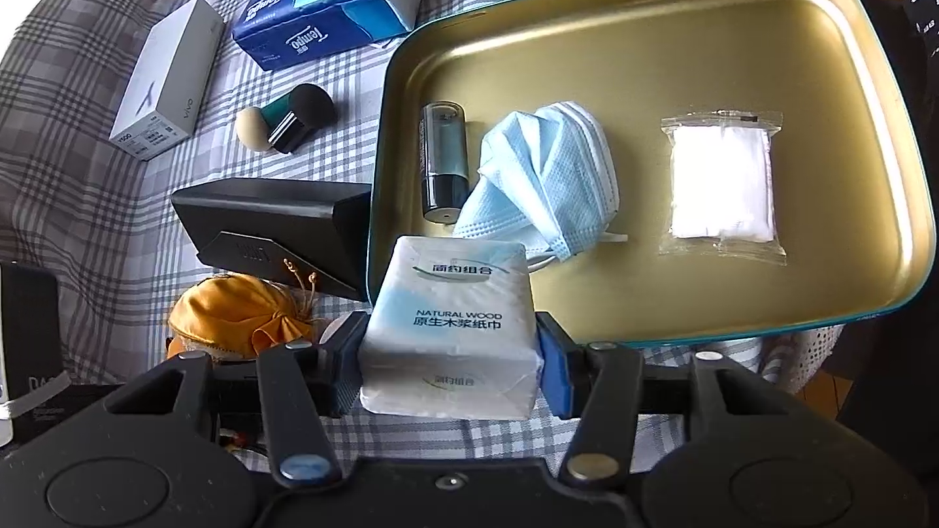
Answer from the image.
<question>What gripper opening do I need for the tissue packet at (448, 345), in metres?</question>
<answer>I'd say 0.042 m.</answer>
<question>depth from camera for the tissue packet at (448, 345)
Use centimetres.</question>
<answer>The tissue packet at (448, 345) sits about 11.4 cm away.</answer>
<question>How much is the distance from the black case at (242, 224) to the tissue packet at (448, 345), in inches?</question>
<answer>Best guess: 8.7 in.</answer>
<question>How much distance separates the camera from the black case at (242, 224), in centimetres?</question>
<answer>I'd estimate 29.1 cm.</answer>
